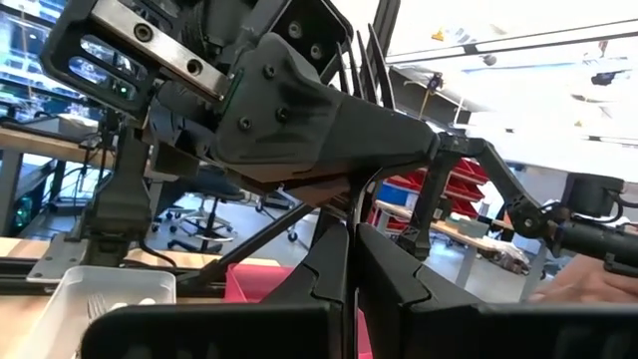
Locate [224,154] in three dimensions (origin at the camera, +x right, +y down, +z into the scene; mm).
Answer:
(-38, -11, 126)

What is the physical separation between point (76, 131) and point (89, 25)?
1.982 m

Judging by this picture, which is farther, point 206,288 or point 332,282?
point 206,288

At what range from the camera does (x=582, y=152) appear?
4.274 m

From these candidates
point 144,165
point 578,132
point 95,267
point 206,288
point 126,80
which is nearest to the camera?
point 126,80

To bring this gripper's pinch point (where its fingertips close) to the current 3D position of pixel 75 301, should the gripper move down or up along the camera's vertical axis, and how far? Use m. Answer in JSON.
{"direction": "down", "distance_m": 0.130}

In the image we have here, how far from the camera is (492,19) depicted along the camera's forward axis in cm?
325.9

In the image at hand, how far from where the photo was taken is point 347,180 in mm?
129

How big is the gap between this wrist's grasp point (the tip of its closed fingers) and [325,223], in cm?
52.5

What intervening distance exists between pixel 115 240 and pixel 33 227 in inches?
76.37

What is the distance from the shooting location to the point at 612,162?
13.221 feet

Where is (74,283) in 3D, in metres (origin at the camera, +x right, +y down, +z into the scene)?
(-0.312, 0.127, 0.402)

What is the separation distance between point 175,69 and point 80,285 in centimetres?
42.0

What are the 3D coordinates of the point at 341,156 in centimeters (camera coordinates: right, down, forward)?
(0.7, -0.9, 11.4)

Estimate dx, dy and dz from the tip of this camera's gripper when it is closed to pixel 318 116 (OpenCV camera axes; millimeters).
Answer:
(-12, -44, 11)

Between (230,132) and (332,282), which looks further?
(230,132)

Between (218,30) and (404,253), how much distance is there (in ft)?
0.409

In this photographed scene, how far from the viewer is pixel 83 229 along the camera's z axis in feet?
1.534

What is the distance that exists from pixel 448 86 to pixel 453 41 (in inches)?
74.90

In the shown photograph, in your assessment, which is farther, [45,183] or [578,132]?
[578,132]

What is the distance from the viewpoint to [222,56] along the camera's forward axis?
141mm

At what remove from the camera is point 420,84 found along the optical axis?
17.022 feet

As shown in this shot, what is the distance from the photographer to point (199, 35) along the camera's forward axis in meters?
0.138

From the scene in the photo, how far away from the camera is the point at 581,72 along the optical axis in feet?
11.748

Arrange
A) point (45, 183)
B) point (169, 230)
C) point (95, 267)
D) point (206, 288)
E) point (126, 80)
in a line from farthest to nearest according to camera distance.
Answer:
point (169, 230), point (45, 183), point (206, 288), point (95, 267), point (126, 80)

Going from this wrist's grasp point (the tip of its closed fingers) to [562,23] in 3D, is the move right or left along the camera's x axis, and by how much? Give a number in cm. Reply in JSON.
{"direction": "right", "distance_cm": 202.2}

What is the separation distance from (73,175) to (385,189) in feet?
9.630
